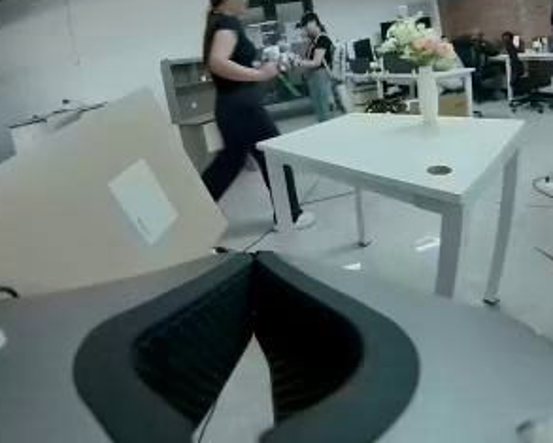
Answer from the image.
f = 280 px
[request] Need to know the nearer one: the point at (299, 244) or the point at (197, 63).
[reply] the point at (299, 244)
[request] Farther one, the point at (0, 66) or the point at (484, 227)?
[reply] the point at (0, 66)
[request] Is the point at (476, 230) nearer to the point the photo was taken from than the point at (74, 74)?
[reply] yes
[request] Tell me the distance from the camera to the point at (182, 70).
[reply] 243cm
